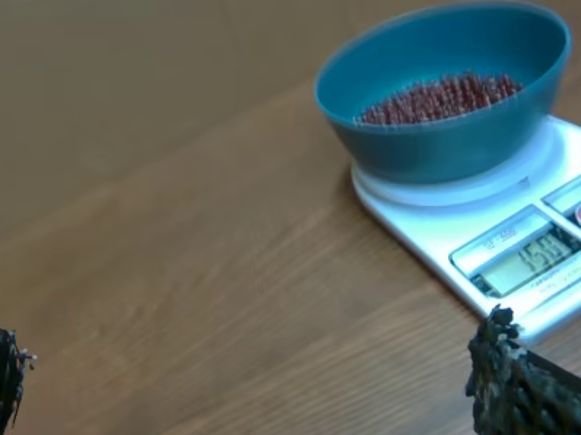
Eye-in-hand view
[INFO] jaw tip to the white scale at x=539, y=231 distance: 0.262 m
[INFO] the blue bowl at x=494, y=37 side-to-side offset from the jaws: right 0.188 m
[INFO] the blue bowl depth value: 0.364 m
[INFO] Camera frame vertical offset sign from the tool axis for the blue bowl: up
